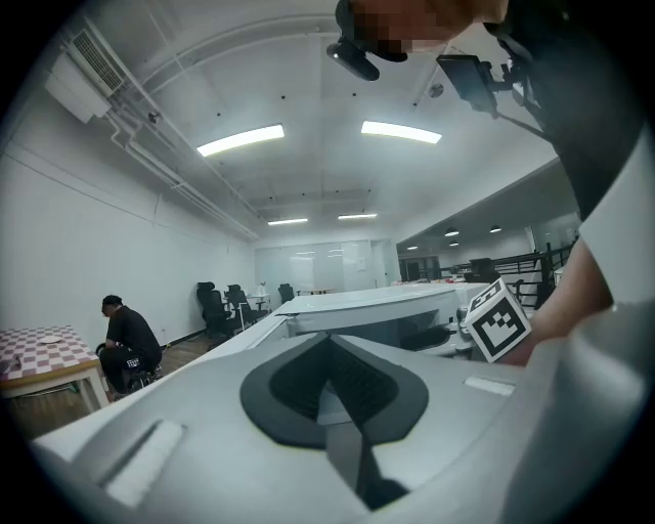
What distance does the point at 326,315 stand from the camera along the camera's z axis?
27.0cm

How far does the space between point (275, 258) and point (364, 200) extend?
161.01 inches

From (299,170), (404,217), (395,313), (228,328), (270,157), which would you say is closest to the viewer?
(395,313)

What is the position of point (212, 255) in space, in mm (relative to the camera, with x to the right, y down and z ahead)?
(-3053, -136, 3547)

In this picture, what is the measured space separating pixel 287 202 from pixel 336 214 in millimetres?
1977

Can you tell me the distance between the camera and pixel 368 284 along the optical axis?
578.1 cm

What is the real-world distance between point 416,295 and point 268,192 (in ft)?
16.860

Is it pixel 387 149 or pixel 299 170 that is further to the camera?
pixel 299 170

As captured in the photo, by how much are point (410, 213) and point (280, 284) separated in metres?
5.481

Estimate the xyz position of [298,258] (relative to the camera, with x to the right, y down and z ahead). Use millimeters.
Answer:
(-1117, -79, 5820)

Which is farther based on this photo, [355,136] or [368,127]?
[355,136]

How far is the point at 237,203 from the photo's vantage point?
4.528 meters

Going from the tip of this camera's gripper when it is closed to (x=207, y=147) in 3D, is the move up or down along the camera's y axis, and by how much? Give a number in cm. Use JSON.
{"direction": "up", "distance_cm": 158.9}

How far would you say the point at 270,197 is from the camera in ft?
15.532

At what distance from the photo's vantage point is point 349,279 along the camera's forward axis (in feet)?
18.906

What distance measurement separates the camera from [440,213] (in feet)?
11.661

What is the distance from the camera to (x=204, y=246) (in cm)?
324.9

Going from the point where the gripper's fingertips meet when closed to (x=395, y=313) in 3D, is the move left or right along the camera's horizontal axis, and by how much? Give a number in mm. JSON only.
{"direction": "right", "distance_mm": 126}

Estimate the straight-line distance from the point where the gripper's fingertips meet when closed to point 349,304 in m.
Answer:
0.188

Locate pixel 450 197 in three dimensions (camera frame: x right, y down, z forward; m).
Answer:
(3.086, -1.595, 3.113)

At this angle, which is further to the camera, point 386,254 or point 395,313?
point 386,254

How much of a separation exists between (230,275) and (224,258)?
591 mm

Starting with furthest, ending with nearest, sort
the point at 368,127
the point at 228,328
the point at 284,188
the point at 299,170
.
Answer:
the point at 284,188 → the point at 299,170 → the point at 228,328 → the point at 368,127

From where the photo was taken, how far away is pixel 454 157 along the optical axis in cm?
264.4

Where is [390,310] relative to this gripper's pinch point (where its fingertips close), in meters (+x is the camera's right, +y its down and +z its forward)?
(0.114, 0.044, 0.170)

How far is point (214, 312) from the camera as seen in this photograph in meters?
2.390

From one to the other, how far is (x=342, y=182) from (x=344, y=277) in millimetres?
3325
